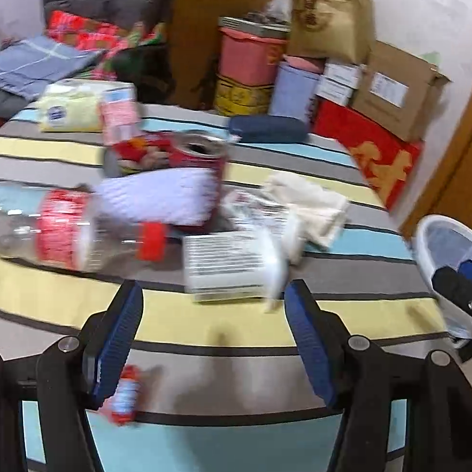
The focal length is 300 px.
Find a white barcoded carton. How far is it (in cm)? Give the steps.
Location: (225, 265)
Endpoints: (183, 270), (287, 267)
Apparent span = √((287 − 183)² + (270 − 267)²) = 104 px
Physical span ≈ 7.0 cm
Depth = focal length × physical span / apparent span = 300 × 7.0 / 104 = 20.2 cm
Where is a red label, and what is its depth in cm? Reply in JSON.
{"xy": [51, 227], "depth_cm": 17.6}
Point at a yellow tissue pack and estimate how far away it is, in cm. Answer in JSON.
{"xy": [71, 106], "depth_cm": 34.7}
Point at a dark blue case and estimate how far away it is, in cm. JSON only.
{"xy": [268, 130], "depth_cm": 44.1}
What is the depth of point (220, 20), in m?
0.966
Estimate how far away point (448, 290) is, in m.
0.142
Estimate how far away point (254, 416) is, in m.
0.151
